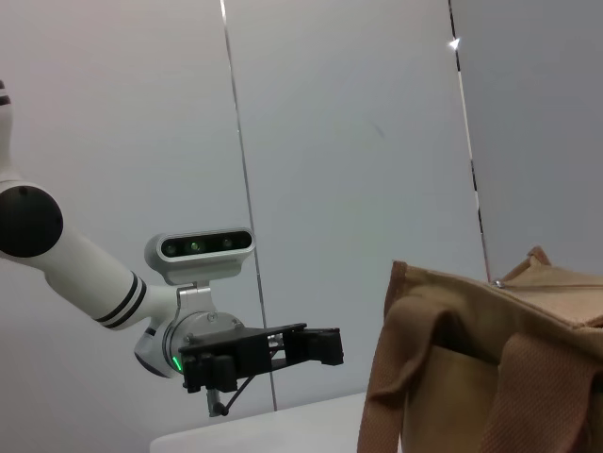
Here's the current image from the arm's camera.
> Depth check: which is nearer the camera, the surface at 22,431 or the surface at 488,153?
The surface at 22,431
> Work out whether the surface at 92,37 or the surface at 448,270 is the more distant one.
The surface at 448,270
> What depth does the camera see the surface at 366,325 at?
0.966 meters
> From the camera, how far is the surface at 337,270?
0.955 meters
> How much distance separates the camera from the surface at 199,217?
0.889 meters
